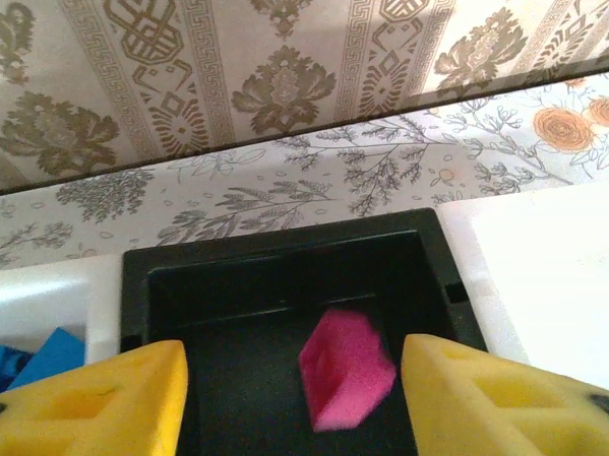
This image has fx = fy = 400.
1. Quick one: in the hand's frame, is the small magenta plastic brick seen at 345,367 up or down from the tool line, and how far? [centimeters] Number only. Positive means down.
5.4
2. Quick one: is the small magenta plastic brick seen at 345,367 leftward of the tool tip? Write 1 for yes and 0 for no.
0
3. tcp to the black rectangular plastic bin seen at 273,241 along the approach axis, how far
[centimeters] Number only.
5.9
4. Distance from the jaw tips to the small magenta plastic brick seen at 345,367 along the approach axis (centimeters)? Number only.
4.7
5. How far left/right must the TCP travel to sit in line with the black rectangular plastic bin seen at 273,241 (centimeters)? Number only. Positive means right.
-0.7
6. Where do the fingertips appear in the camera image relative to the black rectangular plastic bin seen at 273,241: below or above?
below
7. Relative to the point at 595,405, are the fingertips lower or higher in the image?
higher
